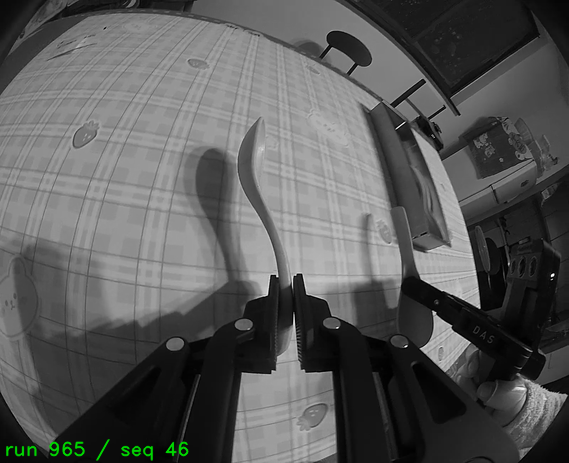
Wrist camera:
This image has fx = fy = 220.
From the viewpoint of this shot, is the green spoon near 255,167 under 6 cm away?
no
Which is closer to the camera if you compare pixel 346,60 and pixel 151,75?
pixel 151,75
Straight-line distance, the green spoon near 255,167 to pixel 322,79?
32.1 cm
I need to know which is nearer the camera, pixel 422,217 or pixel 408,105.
pixel 422,217
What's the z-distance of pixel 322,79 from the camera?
32.7 cm
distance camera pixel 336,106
30.7 cm
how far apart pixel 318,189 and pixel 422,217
14.9 cm
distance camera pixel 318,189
21.1 cm
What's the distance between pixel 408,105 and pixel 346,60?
61.7 cm
